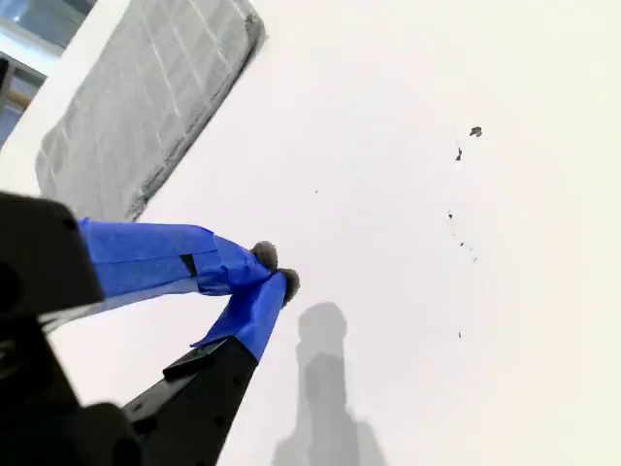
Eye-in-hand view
In this image, the depth of the towel at (147, 87) is roughly thirteen inches.
Measured from the camera, the point at (506, 116) is five inches away.
The point at (85, 136) is at a depth of sixteen inches.
From the viewpoint of this photo, the point at (247, 401) is seven inches away.
The camera is separated from the point at (71, 149) by seventeen inches.
Seen from the camera, the point at (97, 16) lies at a depth of twenty-one inches.
Of the point at (352, 284) and the point at (545, 97), the camera is closer to the point at (545, 97).
